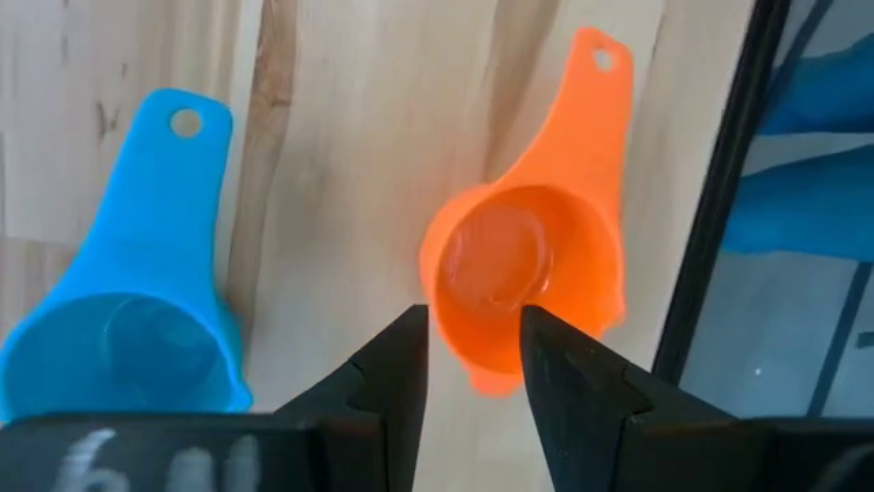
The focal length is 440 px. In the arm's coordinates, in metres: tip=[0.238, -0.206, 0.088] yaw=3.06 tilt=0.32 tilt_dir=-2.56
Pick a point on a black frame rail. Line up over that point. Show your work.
Black frame rail: pixel (717, 234)
Where the gripper would land: (407, 256)
Offset right in the image ≈ 0.184 m
Offset up in the image ≈ 0.004 m
Image right, in the arm's axes = (cos(yaw), sin(yaw)) = (cos(3.06), sin(3.06)) = (-0.997, 0.082)
Image up, in the arm's axes = (-sin(yaw), cos(yaw)) = (-0.082, -0.997)
Move = offset right × image right + offset up × image up = 0.184 × (-0.997, 0.082) + 0.004 × (-0.082, -0.997) = (-0.184, 0.011) m
Goal = tip + move = (0.238, -0.206) + (-0.184, 0.011) = (0.054, -0.195) m
Distance to move = √((-0.184)² + 0.011²) = 0.184 m
Lined up to begin with (within 0.02 m)? 0.184 ≥ 0.02, so no
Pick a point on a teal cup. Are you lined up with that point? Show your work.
Teal cup: pixel (130, 308)
Where the gripper would land: (407, 256)
Offset right in the image ≈ -0.115 m
Offset up in the image ≈ -0.013 m
Image right, in the arm's axes = (cos(yaw), sin(yaw)) = (cos(3.06), sin(3.06)) = (-0.997, 0.082)
Image up, in the arm's axes = (-sin(yaw), cos(yaw)) = (-0.082, -0.997)
Move = offset right × image right + offset up × image up = -0.115 × (-0.997, 0.082) + (-0.013) × (-0.082, -0.997) = (0.116, 0.004) m
Goal = tip + move = (0.238, -0.206) + (0.116, 0.004) = (0.354, -0.202) m
Distance to move = √(0.116² + 0.004²) = 0.116 m
Lined up (within 0.02 m)? 0.116 ≥ 0.02, so no
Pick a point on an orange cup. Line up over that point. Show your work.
Orange cup: pixel (526, 267)
Where the gripper would land: (407, 256)
Offset right in the image ≈ 0.056 m
Offset up in the image ≈ -0.005 m
Image right, in the arm's axes = (cos(yaw), sin(yaw)) = (cos(3.06), sin(3.06)) = (-0.997, 0.082)
Image up, in the arm's axes = (-sin(yaw), cos(yaw)) = (-0.082, -0.997)
Move = offset right × image right + offset up × image up = 0.056 × (-0.997, 0.082) + (-0.005) × (-0.082, -0.997) = (-0.055, 0.010) m
Goal = tip + move = (0.238, -0.206) + (-0.055, 0.010) = (0.183, -0.196) m
Distance to move = √((-0.055)² + 0.010²) = 0.056 m
Lined up to begin with (within 0.02 m)? 0.056 ≥ 0.02, so no
